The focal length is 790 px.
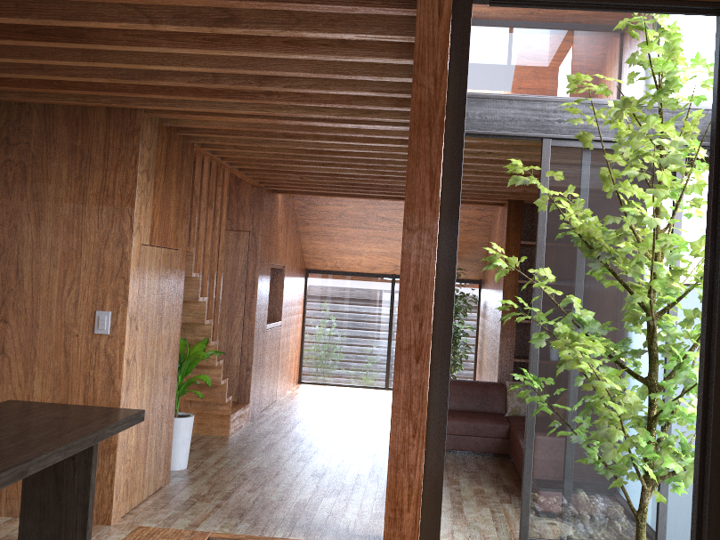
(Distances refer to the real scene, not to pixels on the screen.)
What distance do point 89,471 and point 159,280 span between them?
4.57 ft

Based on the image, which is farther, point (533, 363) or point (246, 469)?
point (246, 469)

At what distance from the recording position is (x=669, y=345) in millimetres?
3243

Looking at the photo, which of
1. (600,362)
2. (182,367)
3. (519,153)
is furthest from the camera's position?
(182,367)

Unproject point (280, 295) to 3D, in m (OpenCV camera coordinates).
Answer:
(-0.92, 0.30, 9.18)

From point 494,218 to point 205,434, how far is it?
413 centimetres

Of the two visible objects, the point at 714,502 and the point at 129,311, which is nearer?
the point at 714,502

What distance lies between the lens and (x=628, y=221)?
3147 millimetres

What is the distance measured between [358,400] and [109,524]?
529cm

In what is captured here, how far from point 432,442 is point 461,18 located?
123 cm

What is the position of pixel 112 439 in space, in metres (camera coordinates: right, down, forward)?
(-1.36, 0.94, 4.41)

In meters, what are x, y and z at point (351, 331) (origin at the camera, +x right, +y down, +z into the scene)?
(-0.11, 0.83, 10.71)

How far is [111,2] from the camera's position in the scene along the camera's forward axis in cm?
285

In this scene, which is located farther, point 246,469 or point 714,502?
point 246,469

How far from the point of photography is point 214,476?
5.59 metres

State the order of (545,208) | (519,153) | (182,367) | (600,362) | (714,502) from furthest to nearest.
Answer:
1. (182,367)
2. (519,153)
3. (545,208)
4. (600,362)
5. (714,502)

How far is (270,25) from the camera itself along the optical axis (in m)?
2.79

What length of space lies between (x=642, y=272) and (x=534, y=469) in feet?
5.40

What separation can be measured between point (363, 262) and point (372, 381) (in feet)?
5.28

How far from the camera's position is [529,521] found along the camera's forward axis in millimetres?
4254

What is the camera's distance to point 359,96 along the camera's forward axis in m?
3.89

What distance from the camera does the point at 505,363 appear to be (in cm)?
755

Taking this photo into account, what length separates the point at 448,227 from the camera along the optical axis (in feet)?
7.46
